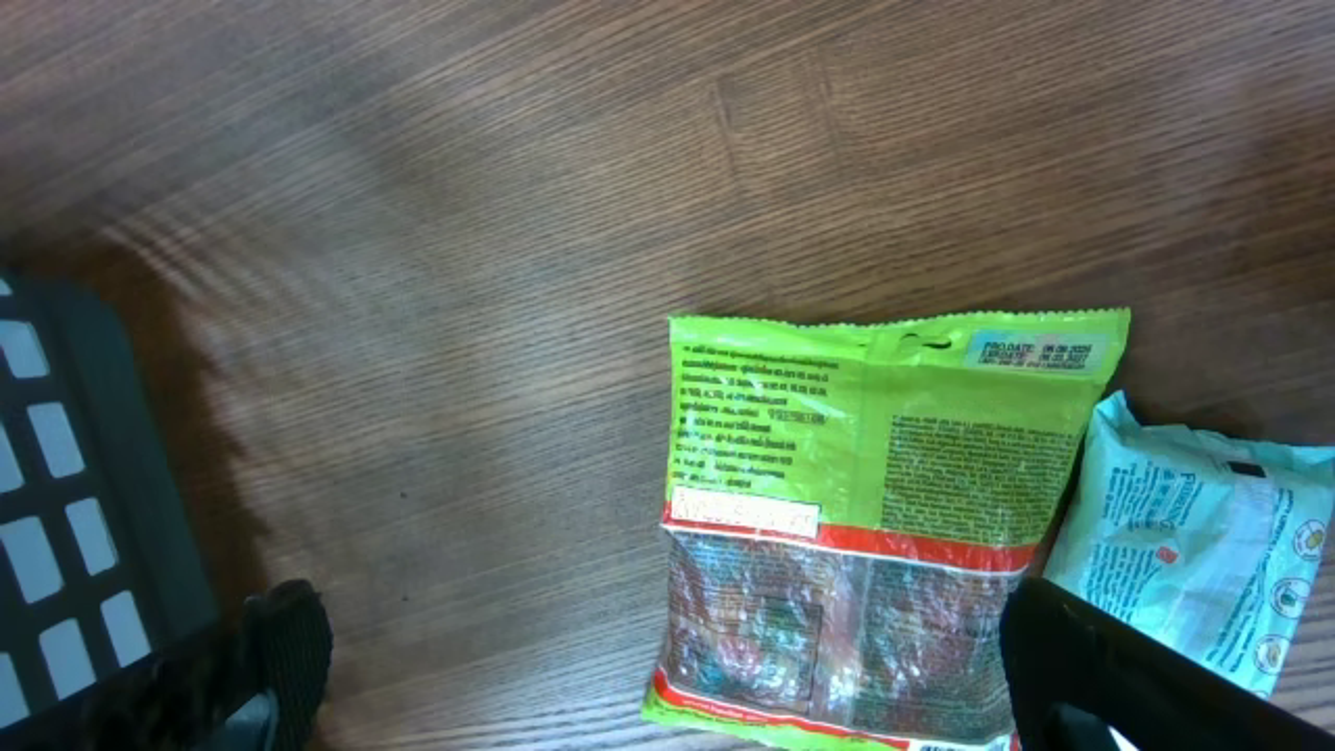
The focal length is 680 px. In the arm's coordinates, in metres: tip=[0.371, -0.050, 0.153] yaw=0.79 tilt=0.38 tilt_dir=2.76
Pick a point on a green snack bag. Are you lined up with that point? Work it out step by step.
Green snack bag: at (879, 439)
Spot straight below the gripper: (729, 437)
Gap right in the picture ≈ 0.048 m
Gap up in the picture ≈ 0.001 m
Picture right, in the arm's axes = (cos(yaw), sin(yaw)) = (cos(0.79), sin(0.79)) = (0.704, 0.710)
Picture up, in the arm's axes = (-sin(yaw), cos(yaw)) = (-0.710, 0.704)
Move = gap right × picture right + gap up × picture up = 0.048 × (0.704, 0.710) + 0.001 × (-0.710, 0.704) = (0.033, 0.035) m
Goal = tip + move = (0.371, -0.050) + (0.033, 0.035) = (0.404, -0.015) m
Length of the move = √(0.033² + 0.035²) = 0.048 m
Lined up (within 0.02 m)? 0.048 ≥ 0.02, so no
